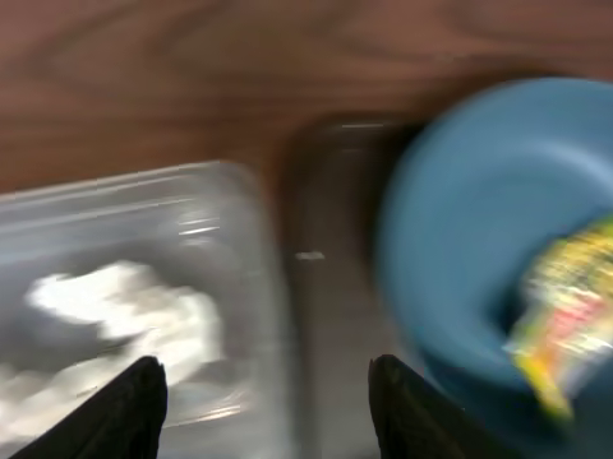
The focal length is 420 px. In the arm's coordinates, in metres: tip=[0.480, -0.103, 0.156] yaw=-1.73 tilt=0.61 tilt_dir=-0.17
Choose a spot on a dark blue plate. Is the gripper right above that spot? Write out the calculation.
Dark blue plate: pixel (465, 217)
Spot straight below the gripper: (259, 326)
Gap right in the picture ~ 0.129 m
Gap up in the picture ~ 0.069 m
Picture right, in the arm's axes = (cos(yaw), sin(yaw)) = (cos(-1.73), sin(-1.73)) = (-0.159, -0.987)
Picture up, in the arm's axes = (-sin(yaw), cos(yaw)) = (0.987, -0.159)
Move = gap right * picture right + gap up * picture up = 0.129 * (-0.159, -0.987) + 0.069 * (0.987, -0.159) = (0.048, -0.138) m
Goal = tip + move = (0.480, -0.103) + (0.048, -0.138) = (0.528, -0.241) m
Length of the move = sqrt(0.048**2 + (-0.138)**2) = 0.146 m
Lined up (within 0.02 m)? 0.146 >= 0.02, so no
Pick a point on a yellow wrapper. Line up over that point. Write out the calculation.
Yellow wrapper: pixel (586, 306)
Spot straight below the gripper: (259, 326)
Gap right in the picture ~ 0.190 m
Gap up in the picture ~ 0.014 m
Picture right, in the arm's axes = (cos(yaw), sin(yaw)) = (cos(-1.73), sin(-1.73)) = (-0.159, -0.987)
Picture up, in the arm's axes = (-sin(yaw), cos(yaw)) = (0.987, -0.159)
Move = gap right * picture right + gap up * picture up = 0.190 * (-0.159, -0.987) + 0.014 * (0.987, -0.159) = (-0.016, -0.190) m
Goal = tip + move = (0.480, -0.103) + (-0.016, -0.190) = (0.464, -0.293) m
Length of the move = sqrt((-0.016)**2 + (-0.190)**2) = 0.191 m
Lined up to begin with (within 0.02 m)? 0.191 >= 0.02, so no
